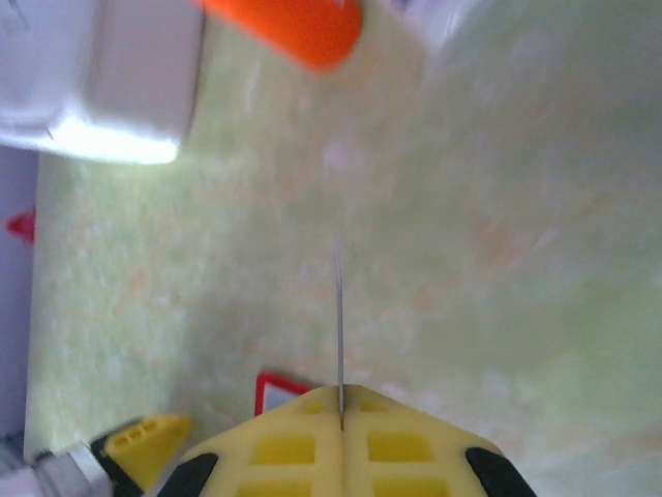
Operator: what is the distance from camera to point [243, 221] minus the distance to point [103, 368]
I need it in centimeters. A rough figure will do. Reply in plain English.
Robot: That's about -12 centimetres.
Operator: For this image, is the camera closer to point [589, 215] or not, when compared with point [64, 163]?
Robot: Yes.
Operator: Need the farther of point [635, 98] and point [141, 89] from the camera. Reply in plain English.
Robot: The more distant is point [141, 89].
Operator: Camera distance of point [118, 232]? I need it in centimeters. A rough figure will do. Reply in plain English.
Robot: Point [118, 232] sits about 41 centimetres away.
